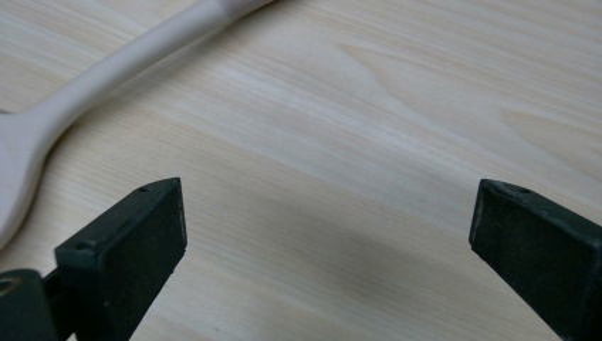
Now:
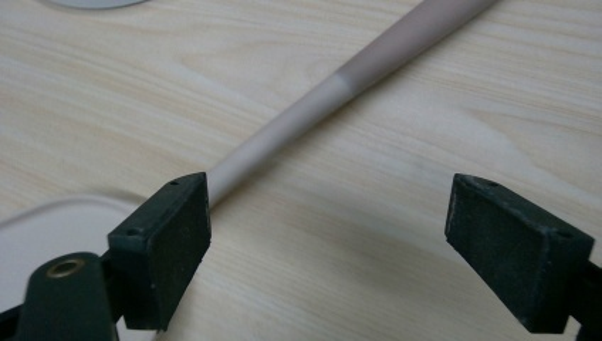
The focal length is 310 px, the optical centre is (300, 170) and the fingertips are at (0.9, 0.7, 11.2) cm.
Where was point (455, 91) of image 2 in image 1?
[329, 28]
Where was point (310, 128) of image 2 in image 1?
[191, 53]
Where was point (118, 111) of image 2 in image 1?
out of view
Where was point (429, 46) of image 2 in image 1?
out of view
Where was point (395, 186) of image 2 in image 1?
[266, 108]
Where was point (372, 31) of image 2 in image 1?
out of view
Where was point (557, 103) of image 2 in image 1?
[413, 43]
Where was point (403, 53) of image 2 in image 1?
out of view
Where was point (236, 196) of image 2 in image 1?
[106, 112]
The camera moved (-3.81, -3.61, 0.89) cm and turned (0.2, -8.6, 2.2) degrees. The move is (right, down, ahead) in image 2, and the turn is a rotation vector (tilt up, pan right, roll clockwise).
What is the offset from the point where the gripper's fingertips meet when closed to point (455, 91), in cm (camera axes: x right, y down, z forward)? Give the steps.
In image 1: (329, 28)
Lens distortion: small
Without the rotation = (329, 28) rotated by (-0.2, 8.6, -2.2) degrees = (371, 24)
Shift in x = 371 − 455 = -84 px
Pixels from centre = 371 − 300 = 71 px
Depth = (focal length × move right − pixels from centre × move ahead) ÷ shift = (310 × (-3.81) − 71 × 0.89) ÷ (-84) = (-1181.1 − 63.19) ÷ (-84) = -1244.29 ÷ (-84) = 14.8 cm
Right of the camera = (x − centre x) × depth ÷ focal length = (455 − 300) × 14.8 ÷ 310 = 7.4 cm
Down from the camera = (y − centre y) × depth ÷ focal length = (91 − 170) × 14.8 ÷ 310 = -3.8 cm
From the fingertips = (right, down, depth) − fingertips = (7.4, -3.8, 14.8) − (0.9, 0.7, 11.2) = (6.5, -4.5, 3.6) cm
Would the fingertips close on that exact spot? no
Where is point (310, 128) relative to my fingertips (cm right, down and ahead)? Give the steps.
In image 1: (191, 53)
Lens distortion: small
Without the rotation = (191, 53) rotated by (-0.2, 8.6, -2.2) degrees = (237, 62)
Shift in x = 237 − 310 = -73 px
Pixels from centre = 237 − 300 = -63 px
Depth = (focal length × move right − pixels from centre × move ahead) ÷ shift = (310 × (-3.81) − (-63) × 0.89) ÷ (-73) = (-1181.1 − (-56.07)) ÷ (-73) = -1125.03 ÷ (-73) = 15.4 cm
Right of the camera = (x − centre x) × depth ÷ focal length = (310 − 300) × 15.4 ÷ 310 = 0.5 cm
Down from the camera = (y − centre y) × depth ÷ focal length = (128 − 170) × 15.4 ÷ 310 = -2.1 cm
From the fingertips = (right, down, depth) − fingertips = (0.5, -2.1, 15.4) − (0.9, 0.7, 11.2) = (-0.4, -2.8, 4.2) cm
Would the fingertips close on that exact spot? no
